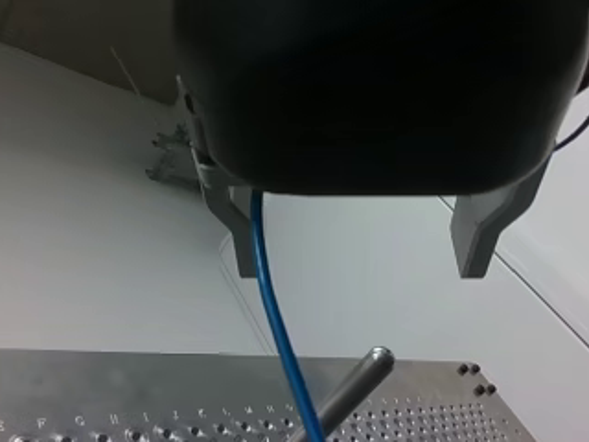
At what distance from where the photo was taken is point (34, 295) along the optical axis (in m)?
1.25

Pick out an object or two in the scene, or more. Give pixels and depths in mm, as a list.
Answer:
- round-tipped steel post [348,387]: 225 mm

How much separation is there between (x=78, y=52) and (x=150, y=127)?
407 mm

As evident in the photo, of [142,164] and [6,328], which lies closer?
[6,328]

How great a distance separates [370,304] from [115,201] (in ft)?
2.87

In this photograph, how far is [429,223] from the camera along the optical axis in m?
1.29

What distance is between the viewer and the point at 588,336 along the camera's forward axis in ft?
3.41

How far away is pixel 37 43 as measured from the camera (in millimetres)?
2239

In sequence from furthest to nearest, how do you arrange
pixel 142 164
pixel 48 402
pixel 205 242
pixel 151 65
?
1. pixel 151 65
2. pixel 142 164
3. pixel 205 242
4. pixel 48 402

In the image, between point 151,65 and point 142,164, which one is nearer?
point 142,164

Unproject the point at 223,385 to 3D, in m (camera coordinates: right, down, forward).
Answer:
(-0.049, 0.115, 0.390)

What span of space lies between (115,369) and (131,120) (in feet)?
6.87

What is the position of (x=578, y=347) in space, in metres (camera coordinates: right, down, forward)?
(0.526, 0.233, 1.009)

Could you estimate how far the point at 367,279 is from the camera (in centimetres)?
139.9

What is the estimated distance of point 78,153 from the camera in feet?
6.07

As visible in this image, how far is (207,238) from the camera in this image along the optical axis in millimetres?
1910

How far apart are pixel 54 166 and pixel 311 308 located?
2.884ft

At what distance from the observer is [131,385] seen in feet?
1.13
